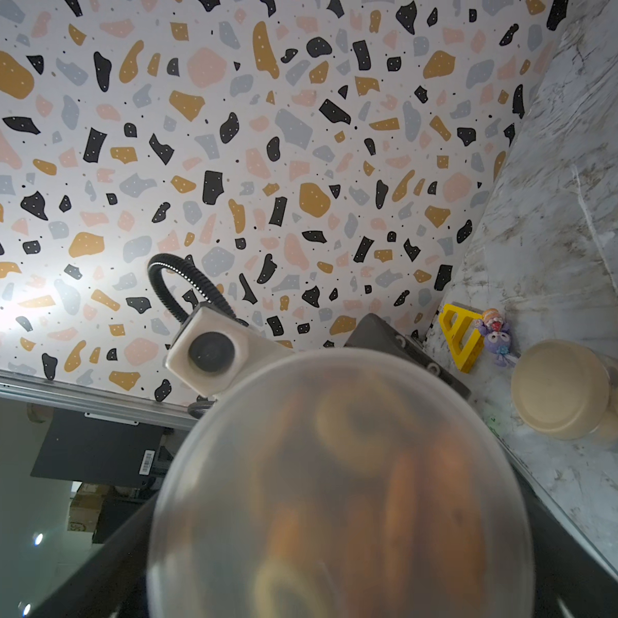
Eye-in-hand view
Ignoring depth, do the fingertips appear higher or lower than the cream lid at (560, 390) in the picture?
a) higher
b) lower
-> b
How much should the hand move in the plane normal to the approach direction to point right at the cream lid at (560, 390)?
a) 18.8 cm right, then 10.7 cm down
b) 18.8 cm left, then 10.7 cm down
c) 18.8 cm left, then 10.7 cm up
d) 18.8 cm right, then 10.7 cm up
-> a
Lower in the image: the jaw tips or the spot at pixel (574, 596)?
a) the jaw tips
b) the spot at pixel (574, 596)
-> b
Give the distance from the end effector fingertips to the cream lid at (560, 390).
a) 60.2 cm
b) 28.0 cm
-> b
